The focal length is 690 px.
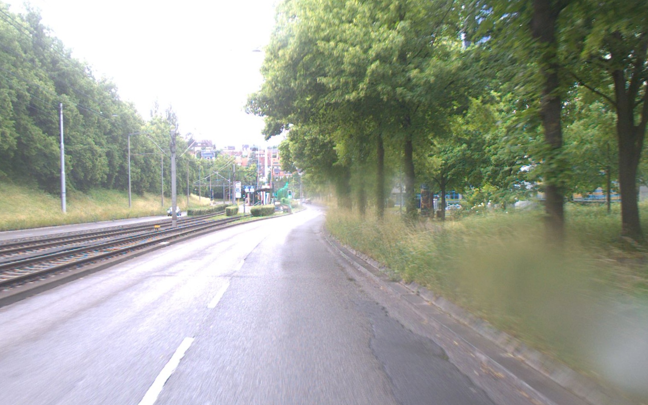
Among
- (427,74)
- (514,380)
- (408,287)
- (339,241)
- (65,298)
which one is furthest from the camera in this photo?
(339,241)

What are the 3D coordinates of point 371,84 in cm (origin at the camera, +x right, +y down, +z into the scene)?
(113, -269, 1649)

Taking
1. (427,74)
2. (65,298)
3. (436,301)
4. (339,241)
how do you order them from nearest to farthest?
(436,301) → (65,298) → (427,74) → (339,241)

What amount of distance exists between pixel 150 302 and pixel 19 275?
22.4ft

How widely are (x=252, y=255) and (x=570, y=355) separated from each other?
16.6 metres

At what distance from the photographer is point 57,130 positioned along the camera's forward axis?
67.9m

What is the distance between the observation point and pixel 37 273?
17.0 m

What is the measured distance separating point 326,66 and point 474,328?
10407 mm

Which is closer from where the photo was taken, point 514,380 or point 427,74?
point 514,380

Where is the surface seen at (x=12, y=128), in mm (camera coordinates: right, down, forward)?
(-25732, -5856, 55983)

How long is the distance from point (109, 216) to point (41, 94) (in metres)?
18.7

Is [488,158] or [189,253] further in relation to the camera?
[488,158]

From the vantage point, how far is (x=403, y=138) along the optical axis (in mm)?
17295

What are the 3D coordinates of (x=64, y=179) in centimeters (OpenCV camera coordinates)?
(-2435, -207, 6366)

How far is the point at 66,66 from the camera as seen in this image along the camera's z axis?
74698 millimetres

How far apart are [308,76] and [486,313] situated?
11.1m

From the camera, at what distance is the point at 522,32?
393 inches

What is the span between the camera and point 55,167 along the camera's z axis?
211ft

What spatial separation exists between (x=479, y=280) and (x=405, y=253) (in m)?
4.65

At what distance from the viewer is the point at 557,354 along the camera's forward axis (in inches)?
246

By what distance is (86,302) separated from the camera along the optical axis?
11101mm

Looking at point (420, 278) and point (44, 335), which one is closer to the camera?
point (44, 335)

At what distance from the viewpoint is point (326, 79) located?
18914mm
